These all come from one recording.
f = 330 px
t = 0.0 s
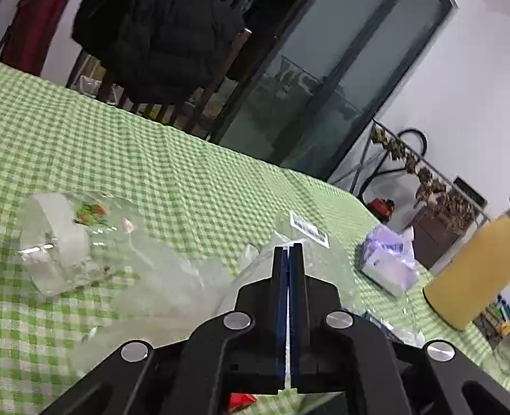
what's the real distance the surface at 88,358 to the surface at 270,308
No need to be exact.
0.16 m
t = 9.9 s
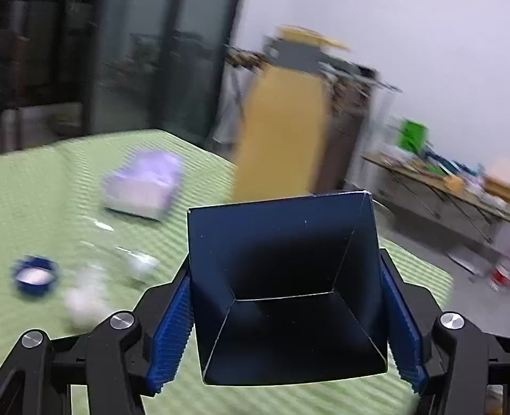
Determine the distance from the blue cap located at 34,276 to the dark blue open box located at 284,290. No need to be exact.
0.33 m
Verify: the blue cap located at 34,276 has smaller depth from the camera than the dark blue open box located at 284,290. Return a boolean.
False
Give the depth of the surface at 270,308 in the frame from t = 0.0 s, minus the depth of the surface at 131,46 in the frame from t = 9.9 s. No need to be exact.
-1.86 m
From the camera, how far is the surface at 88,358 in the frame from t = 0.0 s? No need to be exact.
0.18 m
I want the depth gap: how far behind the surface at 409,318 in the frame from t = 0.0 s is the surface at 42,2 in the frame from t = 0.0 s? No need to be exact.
0.48 m
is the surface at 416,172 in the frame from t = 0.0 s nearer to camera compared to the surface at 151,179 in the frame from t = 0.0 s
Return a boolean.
False
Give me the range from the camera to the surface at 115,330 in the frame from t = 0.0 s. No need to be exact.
0.21 m
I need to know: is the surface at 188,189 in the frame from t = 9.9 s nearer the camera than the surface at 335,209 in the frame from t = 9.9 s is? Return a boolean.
False
